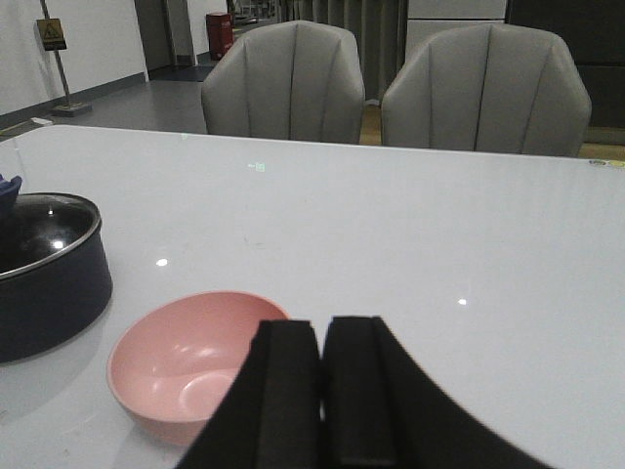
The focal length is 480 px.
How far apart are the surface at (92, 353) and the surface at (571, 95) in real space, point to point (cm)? It's about 109.9 centimeters.
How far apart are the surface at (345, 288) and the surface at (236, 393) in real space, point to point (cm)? It's about 43.5 centimeters.
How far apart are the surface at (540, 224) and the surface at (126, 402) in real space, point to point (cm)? It's about 52.9 centimeters.
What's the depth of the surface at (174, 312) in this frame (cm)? Around 40.2 centimeters.
